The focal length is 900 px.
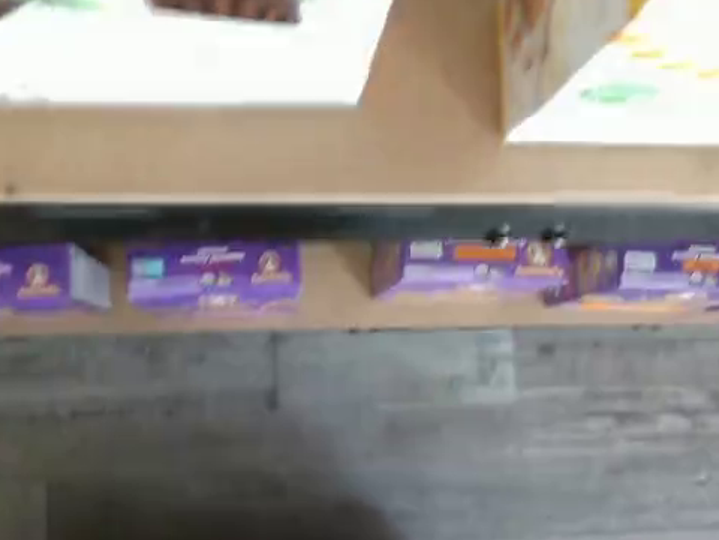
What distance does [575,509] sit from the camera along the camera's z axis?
98.9 centimetres

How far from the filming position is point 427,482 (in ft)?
3.21

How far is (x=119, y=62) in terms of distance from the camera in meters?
0.23

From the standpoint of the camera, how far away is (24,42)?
21.5 cm

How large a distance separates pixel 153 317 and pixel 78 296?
0.18m

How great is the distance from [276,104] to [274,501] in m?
0.75

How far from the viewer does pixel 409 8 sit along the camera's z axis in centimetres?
28.2

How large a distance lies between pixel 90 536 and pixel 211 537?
0.412ft

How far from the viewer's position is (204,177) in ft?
0.89

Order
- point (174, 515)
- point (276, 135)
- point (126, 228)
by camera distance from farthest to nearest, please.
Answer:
point (174, 515), point (126, 228), point (276, 135)

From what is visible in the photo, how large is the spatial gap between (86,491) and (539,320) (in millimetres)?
507

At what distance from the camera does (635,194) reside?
28.3cm

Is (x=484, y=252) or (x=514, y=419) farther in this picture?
(x=514, y=419)

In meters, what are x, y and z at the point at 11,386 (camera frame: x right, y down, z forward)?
(-0.370, 0.123, 0.953)

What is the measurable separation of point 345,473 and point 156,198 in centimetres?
74.2

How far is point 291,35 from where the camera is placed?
217 millimetres

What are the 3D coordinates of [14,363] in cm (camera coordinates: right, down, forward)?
(-36.8, 10.0, 95.6)

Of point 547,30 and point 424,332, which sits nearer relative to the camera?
point 547,30

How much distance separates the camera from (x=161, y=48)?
222 millimetres

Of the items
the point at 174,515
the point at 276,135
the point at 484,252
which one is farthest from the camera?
the point at 174,515

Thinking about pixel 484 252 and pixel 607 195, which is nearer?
pixel 607 195

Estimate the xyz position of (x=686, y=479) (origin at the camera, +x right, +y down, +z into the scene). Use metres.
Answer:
(0.354, 0.226, 1.003)

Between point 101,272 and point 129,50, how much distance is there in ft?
2.17
